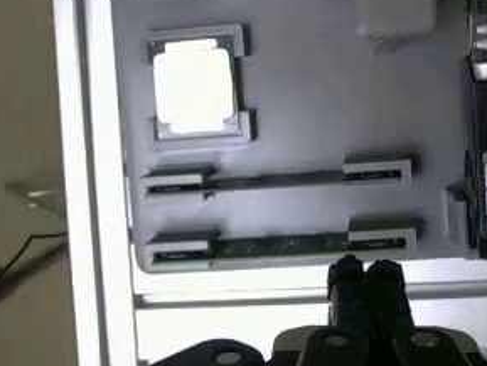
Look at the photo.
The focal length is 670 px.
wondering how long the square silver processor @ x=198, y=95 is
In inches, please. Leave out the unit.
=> 2.5
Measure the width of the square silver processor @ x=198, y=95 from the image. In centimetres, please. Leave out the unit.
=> 4.4
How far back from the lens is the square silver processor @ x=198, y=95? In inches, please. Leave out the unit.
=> 13.9
